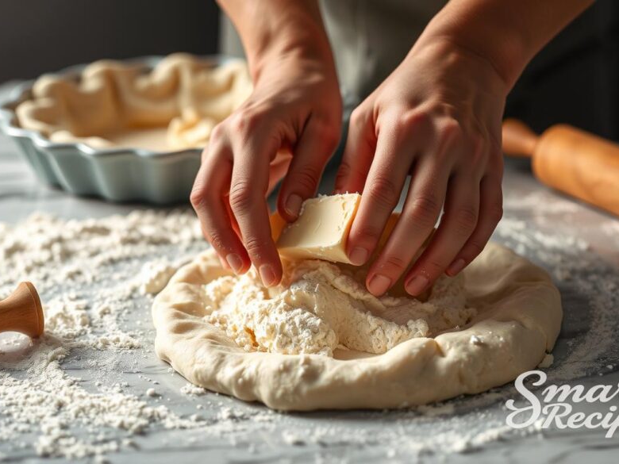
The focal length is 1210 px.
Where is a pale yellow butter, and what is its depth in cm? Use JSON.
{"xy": [321, 229], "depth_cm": 75.5}
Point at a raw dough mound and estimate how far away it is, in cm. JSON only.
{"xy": [357, 373], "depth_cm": 70.2}
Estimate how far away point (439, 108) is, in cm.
74.6
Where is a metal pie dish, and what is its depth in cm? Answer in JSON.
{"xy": [102, 161], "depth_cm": 98.8}
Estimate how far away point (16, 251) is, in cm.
93.8
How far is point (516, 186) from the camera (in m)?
1.083
